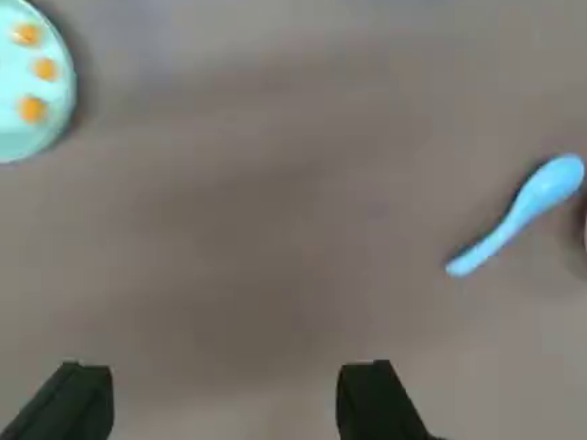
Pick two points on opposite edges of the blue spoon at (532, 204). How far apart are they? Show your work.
Real size ~ 14.7 cm
Opposite edges: (461, 276), (579, 157)
Size in the image = sqrt((579 - 461)**2 + (276 - 157)**2) = 168 px
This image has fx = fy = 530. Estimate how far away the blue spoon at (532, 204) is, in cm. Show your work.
Depth = focal length * real size / size in the image = 530 * 14.7 / 168 = 46.4 cm
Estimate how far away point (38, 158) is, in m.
0.420
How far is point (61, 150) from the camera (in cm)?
42.0
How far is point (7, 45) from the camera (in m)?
0.385
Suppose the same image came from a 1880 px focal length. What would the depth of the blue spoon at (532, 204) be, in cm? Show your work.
Depth = focal length * real size / size in the image = 1880 * 14.7 / 168 = 164.5 cm
